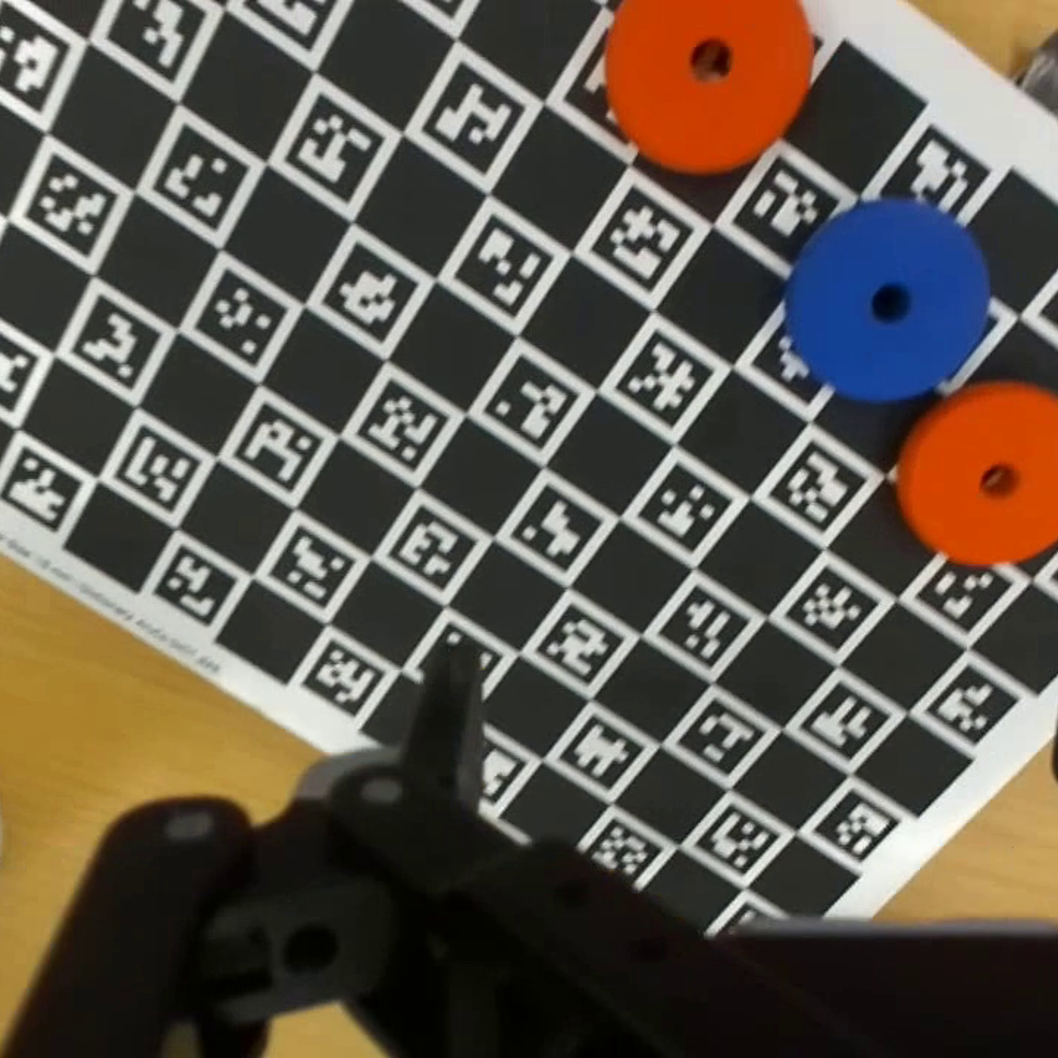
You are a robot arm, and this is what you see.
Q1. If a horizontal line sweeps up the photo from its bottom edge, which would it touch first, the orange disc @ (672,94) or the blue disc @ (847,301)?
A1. the blue disc

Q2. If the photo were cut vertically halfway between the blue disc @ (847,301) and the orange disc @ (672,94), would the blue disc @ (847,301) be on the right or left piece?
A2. right

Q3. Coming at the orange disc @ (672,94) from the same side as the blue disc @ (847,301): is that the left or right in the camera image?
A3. right

